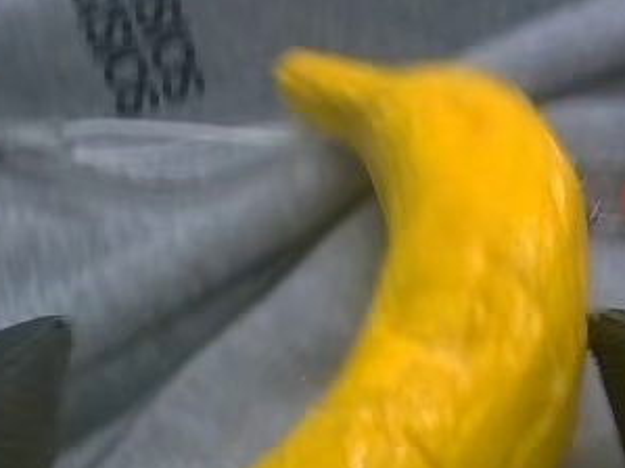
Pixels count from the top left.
Query: How far from the camera would you say the small printed logo at column 128, row 30 is, in centimetres? Tell me briefly.
Result: Roughly 17 cm.
Query: how far away is the spot at column 402, row 398 from the camera in this shot
(in centimetres) Tell me briefly.
Result: I'd say 8 cm.
Query: What distance separates the small printed logo at column 128, row 30 from the spot at column 28, row 381, in centimetres? Tell me briefly.
Result: Somewhere around 11 cm.
Query: i need the depth for the spot at column 147, row 55
(in centimetres) Tell me briefly.
Result: The spot at column 147, row 55 sits about 17 cm away.
